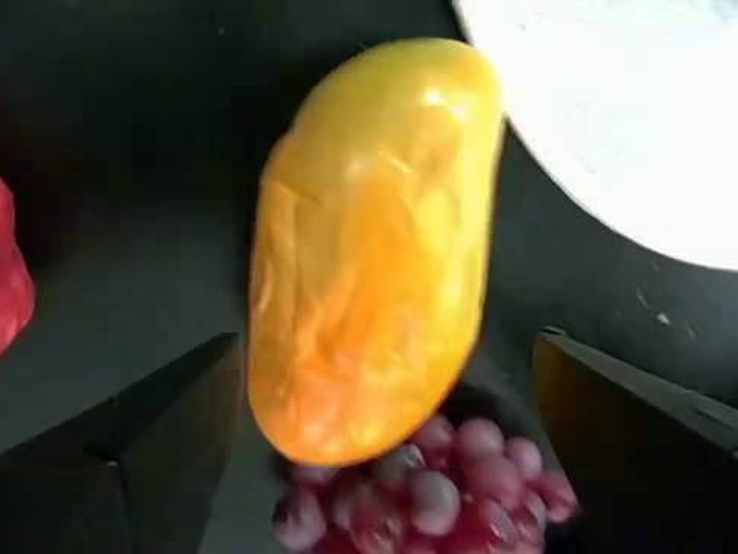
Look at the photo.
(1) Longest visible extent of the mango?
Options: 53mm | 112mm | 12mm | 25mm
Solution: 112mm
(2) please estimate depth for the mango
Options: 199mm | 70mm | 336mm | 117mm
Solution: 117mm
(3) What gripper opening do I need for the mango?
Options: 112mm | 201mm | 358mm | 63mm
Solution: 63mm
